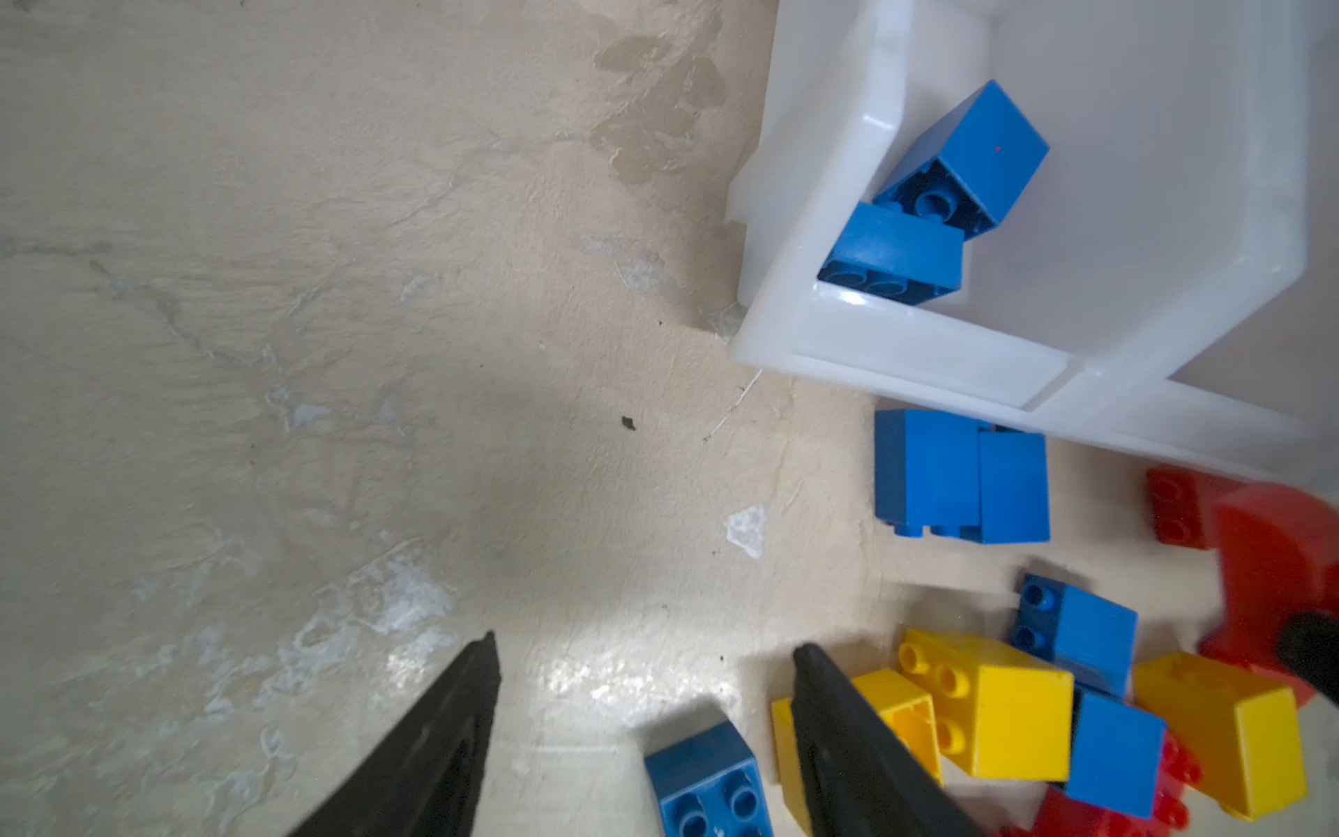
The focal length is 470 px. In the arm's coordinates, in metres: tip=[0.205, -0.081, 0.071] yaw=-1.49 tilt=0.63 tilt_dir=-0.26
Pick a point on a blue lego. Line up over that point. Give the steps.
Blue lego: at (704, 771)
Where the gripper would land: (601, 597)
Gap right in the picture ≈ 0.029 m
Gap up in the picture ≈ -0.044 m
Picture right, in the arm's axes = (cos(yaw), sin(yaw)) = (cos(-1.49), sin(-1.49)) = (0.081, -0.997)
Picture up, in the arm's axes = (-sin(yaw), cos(yaw)) = (0.997, 0.081)
Move = gap right × picture right + gap up × picture up = 0.029 × (0.081, -0.997) + (-0.044) × (0.997, 0.081) = (-0.042, -0.032) m
Goal = tip + move = (0.205, -0.081) + (-0.042, -0.032) = (0.163, -0.113) m
Distance to move = √((-0.042)² + (-0.032)²) = 0.053 m
Lined up to begin with (within 0.02 m)? 0.053 ≥ 0.02, so no
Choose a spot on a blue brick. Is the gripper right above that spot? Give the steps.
Blue brick: at (959, 178)
Where the gripper would land: (601, 597)
Gap right in the picture ≈ 0.114 m
Gap up in the picture ≈ 0.127 m
Picture right, in the arm's axes = (cos(yaw), sin(yaw)) = (cos(-1.49), sin(-1.49)) = (0.081, -0.997)
Picture up, in the arm's axes = (-sin(yaw), cos(yaw)) = (0.997, 0.081)
Move = gap right × picture right + gap up × picture up = 0.114 × (0.081, -0.997) + 0.127 × (0.997, 0.081) = (0.136, -0.103) m
Goal = tip + move = (0.205, -0.081) + (0.136, -0.103) = (0.341, -0.184) m
Distance to move = √(0.136² + (-0.103)²) = 0.171 m
Lined up (within 0.02 m)? 0.171 ≥ 0.02, so no
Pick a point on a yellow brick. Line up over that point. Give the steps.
Yellow brick: at (1001, 695)
Where the gripper would land: (601, 597)
Gap right in the picture ≈ 0.124 m
Gap up in the picture ≈ -0.029 m
Picture right, in the arm's axes = (cos(yaw), sin(yaw)) = (cos(-1.49), sin(-1.49)) = (0.081, -0.997)
Picture up, in the arm's axes = (-sin(yaw), cos(yaw)) = (0.997, 0.081)
Move = gap right × picture right + gap up × picture up = 0.124 × (0.081, -0.997) + (-0.029) × (0.997, 0.081) = (-0.019, -0.126) m
Goal = tip + move = (0.205, -0.081) + (-0.019, -0.126) = (0.186, -0.207) m
Distance to move = √((-0.019)² + (-0.126)²) = 0.127 m
Lined up to begin with (within 0.02 m)? 0.127 ≥ 0.02, so no
